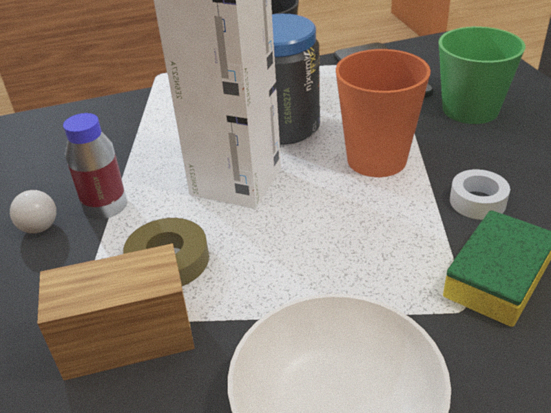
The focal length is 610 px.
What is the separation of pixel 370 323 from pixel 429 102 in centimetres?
36.2

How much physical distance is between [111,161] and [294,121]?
0.638ft

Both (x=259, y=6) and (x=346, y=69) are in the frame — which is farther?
(x=346, y=69)

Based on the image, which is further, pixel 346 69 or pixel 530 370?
pixel 346 69

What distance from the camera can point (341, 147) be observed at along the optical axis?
65.5cm

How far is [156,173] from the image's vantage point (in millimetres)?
637

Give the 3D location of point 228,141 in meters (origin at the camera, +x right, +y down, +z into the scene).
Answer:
(-0.042, -0.058, 0.543)

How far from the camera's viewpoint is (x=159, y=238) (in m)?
0.538

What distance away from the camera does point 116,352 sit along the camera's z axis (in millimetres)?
440

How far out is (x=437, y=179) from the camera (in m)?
0.603

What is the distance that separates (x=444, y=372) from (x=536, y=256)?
14.3 centimetres

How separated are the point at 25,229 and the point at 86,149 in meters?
0.094

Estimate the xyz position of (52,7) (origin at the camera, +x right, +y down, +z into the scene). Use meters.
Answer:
(-0.627, -0.559, 1.731)

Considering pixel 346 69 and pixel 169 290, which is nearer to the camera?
pixel 169 290

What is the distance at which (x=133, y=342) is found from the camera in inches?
17.26

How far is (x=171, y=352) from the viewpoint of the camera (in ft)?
1.493

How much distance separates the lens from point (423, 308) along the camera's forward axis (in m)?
0.478
